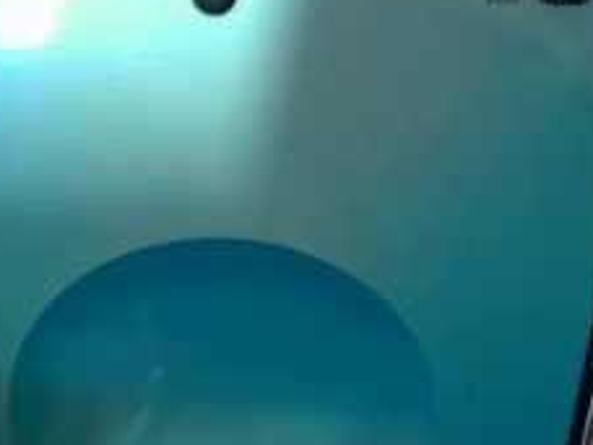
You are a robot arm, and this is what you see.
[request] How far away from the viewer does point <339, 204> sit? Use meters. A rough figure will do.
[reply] 0.07 meters
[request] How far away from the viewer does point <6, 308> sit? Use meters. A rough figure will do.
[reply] 0.08 meters
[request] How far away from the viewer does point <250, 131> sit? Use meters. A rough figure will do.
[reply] 0.07 meters
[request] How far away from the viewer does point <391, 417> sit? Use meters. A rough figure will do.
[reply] 0.08 meters
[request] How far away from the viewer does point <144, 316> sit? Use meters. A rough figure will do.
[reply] 0.08 meters
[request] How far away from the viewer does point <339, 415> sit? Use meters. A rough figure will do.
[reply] 0.08 meters
